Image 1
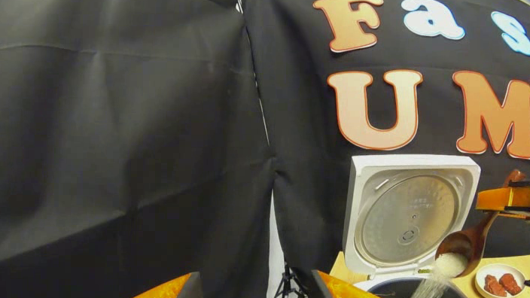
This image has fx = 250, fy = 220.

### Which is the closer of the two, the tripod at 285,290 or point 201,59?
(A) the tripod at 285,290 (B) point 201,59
(B)

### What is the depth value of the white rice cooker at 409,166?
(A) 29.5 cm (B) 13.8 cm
(A)

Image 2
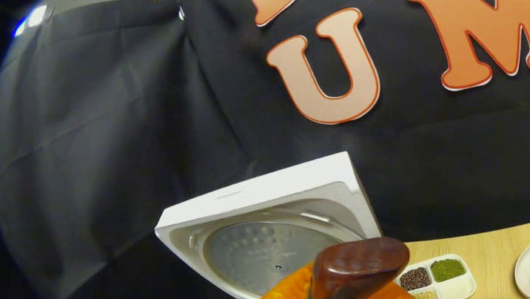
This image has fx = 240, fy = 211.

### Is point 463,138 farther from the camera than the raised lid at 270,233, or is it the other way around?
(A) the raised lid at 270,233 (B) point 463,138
(B)

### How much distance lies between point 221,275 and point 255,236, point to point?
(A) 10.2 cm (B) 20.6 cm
(A)

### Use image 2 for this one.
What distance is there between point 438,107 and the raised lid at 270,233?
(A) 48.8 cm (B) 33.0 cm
(A)

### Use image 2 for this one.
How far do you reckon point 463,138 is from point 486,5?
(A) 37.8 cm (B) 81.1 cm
(A)

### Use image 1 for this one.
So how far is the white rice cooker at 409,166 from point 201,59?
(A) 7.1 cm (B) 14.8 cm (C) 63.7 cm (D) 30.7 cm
(C)

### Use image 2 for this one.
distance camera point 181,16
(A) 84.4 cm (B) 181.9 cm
(A)

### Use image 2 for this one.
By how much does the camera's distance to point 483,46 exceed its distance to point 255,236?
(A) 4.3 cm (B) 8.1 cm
(B)

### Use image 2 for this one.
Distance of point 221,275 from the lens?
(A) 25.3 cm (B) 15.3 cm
(A)

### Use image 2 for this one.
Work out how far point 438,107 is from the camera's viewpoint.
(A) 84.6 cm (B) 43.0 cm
(B)

